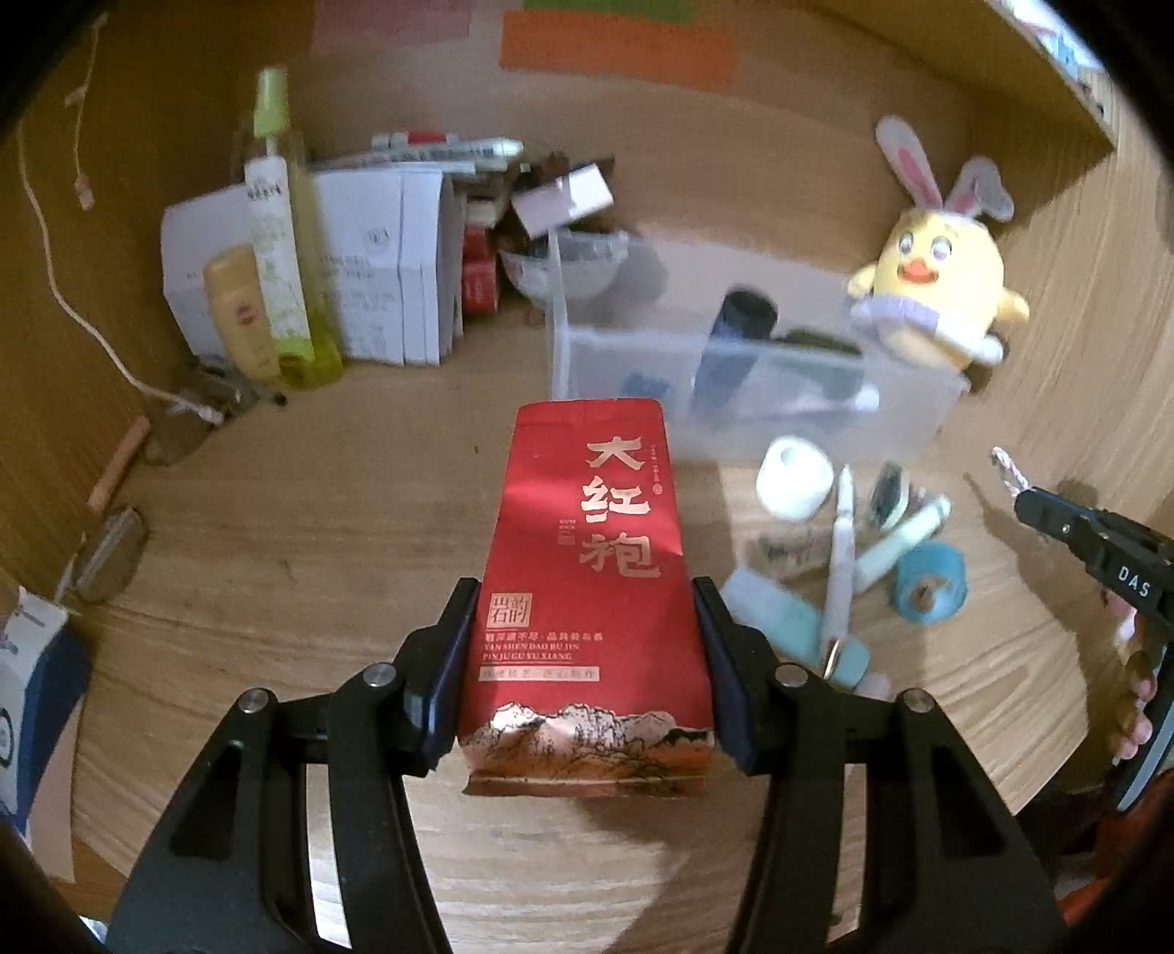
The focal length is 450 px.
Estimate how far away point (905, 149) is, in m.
0.28
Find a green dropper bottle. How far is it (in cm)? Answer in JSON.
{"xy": [279, 183], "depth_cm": 16.6}
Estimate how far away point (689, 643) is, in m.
0.09
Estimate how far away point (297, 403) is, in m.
0.25
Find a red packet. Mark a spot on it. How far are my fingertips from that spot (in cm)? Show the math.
Where the fingertips would meet: pixel (584, 590), depth ≈ 13.1 cm
Red packet: pixel (585, 674), depth ≈ 8.7 cm
Forward = object depth − fingertip depth = 8.7 − 13.1 = -4.4 cm
Right of the fingertips ≈ 0.0 cm
Down from the fingertips ≈ 0.7 cm
Straight-line distance = √(forward² + right² + down²) = √((-4.4)² + 0.0² + 0.7²) = 4.5 cm
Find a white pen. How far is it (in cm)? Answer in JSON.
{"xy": [837, 604], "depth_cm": 15.0}
